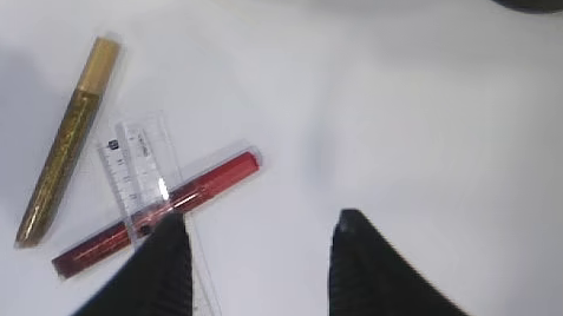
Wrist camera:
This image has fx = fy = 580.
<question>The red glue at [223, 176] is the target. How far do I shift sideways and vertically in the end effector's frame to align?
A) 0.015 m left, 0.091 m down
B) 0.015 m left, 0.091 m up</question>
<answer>A</answer>
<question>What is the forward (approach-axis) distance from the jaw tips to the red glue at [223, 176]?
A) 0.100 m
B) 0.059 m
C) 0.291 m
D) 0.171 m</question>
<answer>D</answer>
